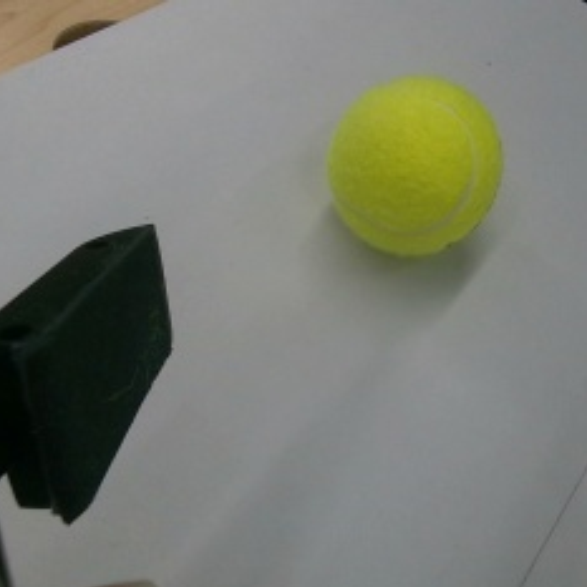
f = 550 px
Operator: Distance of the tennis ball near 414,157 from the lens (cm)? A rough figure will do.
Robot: Estimated at 18 centimetres.
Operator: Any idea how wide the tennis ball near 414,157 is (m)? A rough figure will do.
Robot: Looks like 0.06 metres.
